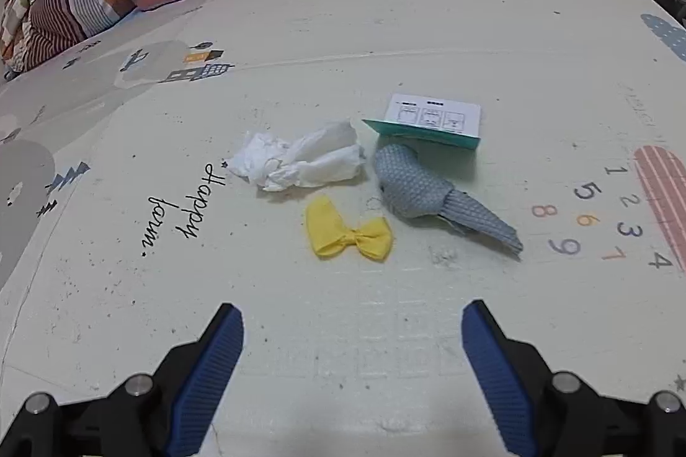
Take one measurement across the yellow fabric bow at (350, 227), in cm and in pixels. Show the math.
Real size ≈ 6.5 cm
Edge pixels: (304, 225), (391, 230)
Apparent size = √((391 - 304)² + (230 - 225)²) = 87 px
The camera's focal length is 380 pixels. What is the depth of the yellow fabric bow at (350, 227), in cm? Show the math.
Depth = focal length · real size / apparent size = 380 · 6.5 / 87 = 28.4 cm
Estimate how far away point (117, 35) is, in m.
0.68
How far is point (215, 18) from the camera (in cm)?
57.2
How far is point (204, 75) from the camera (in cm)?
44.0
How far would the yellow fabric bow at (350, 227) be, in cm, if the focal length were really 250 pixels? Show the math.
Depth = focal length · real size / apparent size = 250 · 6.5 / 87 = 18.7 cm
